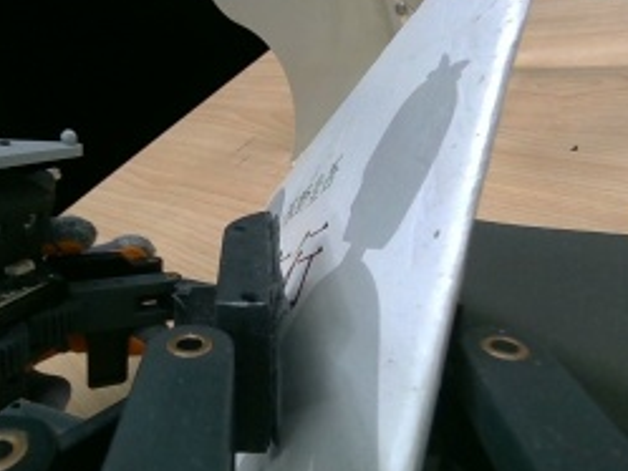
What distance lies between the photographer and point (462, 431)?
73 mm

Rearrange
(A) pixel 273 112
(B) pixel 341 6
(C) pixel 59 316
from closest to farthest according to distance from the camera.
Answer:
1. (C) pixel 59 316
2. (B) pixel 341 6
3. (A) pixel 273 112

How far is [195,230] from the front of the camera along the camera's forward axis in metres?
0.39

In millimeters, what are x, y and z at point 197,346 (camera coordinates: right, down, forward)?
(-15, 15, 72)

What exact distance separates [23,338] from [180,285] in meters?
0.07

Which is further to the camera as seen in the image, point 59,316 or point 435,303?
point 59,316

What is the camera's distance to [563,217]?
0.847 ft

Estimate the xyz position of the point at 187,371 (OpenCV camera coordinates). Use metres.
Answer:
(-0.015, 0.016, 0.066)

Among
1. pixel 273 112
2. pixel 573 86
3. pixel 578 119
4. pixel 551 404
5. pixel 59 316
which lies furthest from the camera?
pixel 273 112

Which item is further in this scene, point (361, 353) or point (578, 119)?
point (578, 119)

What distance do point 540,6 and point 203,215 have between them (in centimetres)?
30.5

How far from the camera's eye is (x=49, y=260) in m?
0.23

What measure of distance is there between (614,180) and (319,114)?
0.662 feet

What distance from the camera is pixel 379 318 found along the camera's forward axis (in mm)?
78

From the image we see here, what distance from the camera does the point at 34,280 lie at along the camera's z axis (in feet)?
0.67

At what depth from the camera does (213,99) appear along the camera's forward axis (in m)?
0.58

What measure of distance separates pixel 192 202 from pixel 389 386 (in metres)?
0.37

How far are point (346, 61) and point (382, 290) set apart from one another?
35.2 cm

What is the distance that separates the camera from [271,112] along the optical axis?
49.2cm

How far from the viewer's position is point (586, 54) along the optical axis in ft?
1.17

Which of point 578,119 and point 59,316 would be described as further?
point 578,119

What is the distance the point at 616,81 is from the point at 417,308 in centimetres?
31.0

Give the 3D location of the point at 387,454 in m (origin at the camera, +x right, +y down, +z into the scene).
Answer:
(0.008, 0.024, 0.063)
